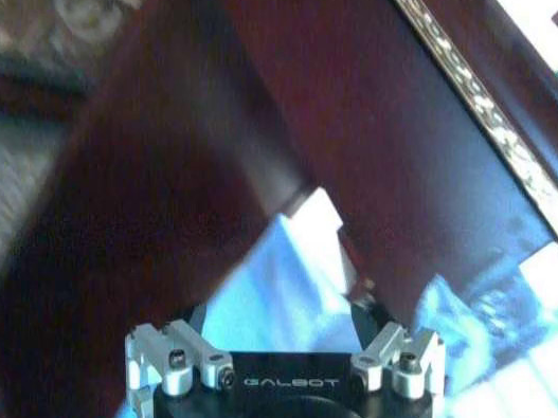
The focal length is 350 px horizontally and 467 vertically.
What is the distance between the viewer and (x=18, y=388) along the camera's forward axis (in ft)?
1.60

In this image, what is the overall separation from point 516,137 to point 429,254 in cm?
9.0

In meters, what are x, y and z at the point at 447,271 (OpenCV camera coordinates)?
(0.134, 0.037, 0.281)

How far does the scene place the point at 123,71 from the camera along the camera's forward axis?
401mm

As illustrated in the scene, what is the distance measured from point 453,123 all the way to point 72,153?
0.44 metres

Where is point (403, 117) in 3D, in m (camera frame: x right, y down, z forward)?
(0.104, -0.057, 0.290)

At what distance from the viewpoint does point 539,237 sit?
0.847ft

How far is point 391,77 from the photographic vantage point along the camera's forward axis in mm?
293

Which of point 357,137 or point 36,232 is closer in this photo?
point 357,137

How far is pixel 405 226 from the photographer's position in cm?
29.1

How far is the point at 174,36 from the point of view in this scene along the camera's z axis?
1.241 feet

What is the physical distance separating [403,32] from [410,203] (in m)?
0.11

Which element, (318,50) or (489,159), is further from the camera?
(318,50)

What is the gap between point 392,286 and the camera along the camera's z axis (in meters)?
0.29

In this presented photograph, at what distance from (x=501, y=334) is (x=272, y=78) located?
251mm

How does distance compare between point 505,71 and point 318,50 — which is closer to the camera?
point 505,71

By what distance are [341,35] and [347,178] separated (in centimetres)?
9.6

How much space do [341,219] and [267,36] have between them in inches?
5.97

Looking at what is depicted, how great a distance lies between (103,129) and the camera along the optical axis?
1.371 feet

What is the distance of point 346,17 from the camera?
0.31m

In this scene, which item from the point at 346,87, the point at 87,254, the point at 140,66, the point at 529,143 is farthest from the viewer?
the point at 87,254

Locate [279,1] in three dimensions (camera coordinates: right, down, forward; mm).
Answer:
(0, -150, 328)

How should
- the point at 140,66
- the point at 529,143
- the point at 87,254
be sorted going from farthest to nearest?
the point at 87,254 → the point at 140,66 → the point at 529,143
